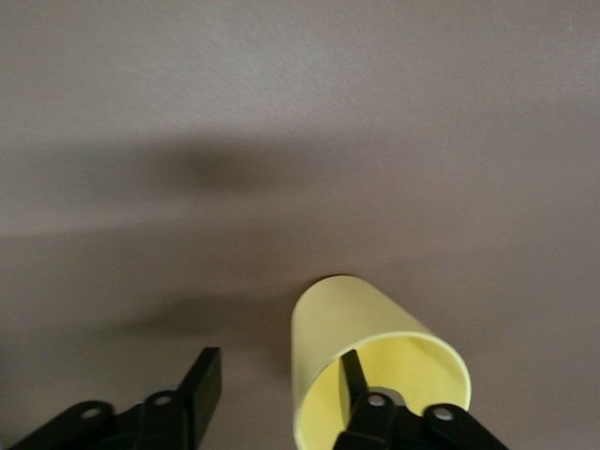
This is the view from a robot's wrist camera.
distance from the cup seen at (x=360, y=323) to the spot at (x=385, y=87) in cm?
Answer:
12.2 cm
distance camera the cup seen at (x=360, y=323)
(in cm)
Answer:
15.4 cm
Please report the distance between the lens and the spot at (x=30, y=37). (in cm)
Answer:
15.8 cm
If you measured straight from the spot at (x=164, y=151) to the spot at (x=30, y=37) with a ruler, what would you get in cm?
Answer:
7.1 cm
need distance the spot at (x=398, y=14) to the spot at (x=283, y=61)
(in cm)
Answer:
6.2 cm
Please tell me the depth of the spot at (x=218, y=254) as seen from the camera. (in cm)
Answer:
20.4 cm
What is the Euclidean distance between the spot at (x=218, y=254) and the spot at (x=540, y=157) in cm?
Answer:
19.9 cm
